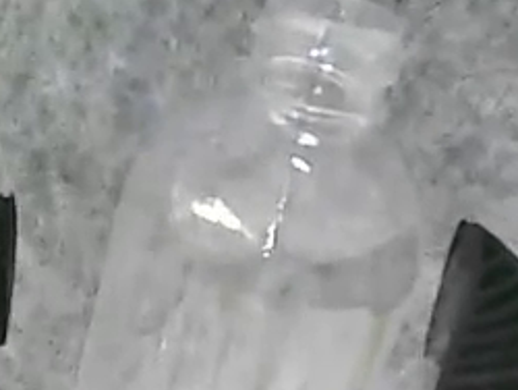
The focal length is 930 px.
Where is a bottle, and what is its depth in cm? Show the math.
Pixel: (264, 237)
Endpoints: (106, 264), (391, 337)
Size in the image = sqrt((391 - 106)**2 + (337 - 264)**2) = 294 px
Actual size ~ 5.4 cm
Distance from the camera = focal length * actual size / size in the image = 930 * 5.4 / 294 = 17.1 cm
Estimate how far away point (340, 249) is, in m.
0.160
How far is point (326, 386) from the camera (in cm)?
17.1
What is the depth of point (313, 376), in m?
0.170
